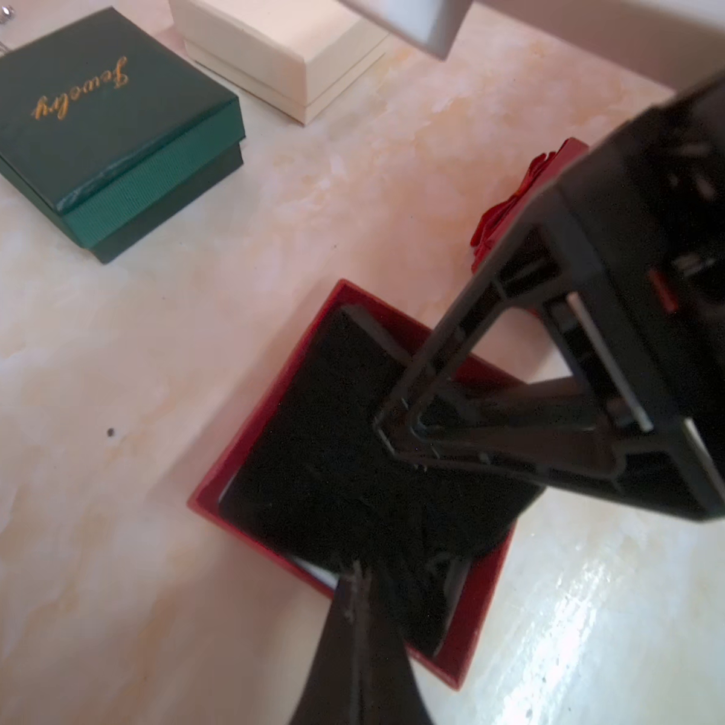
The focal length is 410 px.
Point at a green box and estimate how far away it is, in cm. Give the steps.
Pixel: (93, 116)
Edge pixels: (11, 183), (181, 59)
Size in pixels = √((181 - 11)² + (183 - 59)²) = 210 px
Physical size ≈ 8.3 cm
Distance from the camera = focal length · physical size / size in pixels = 410 · 8.3 / 210 = 16.2 cm
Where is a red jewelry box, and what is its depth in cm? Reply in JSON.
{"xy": [455, 643], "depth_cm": 11.2}
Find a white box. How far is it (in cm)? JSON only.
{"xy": [290, 49], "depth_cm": 18.8}
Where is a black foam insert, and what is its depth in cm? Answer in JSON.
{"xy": [322, 494], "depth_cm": 12.1}
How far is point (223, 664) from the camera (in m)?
0.121
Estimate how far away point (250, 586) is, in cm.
12.9
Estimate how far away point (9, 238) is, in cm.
17.4
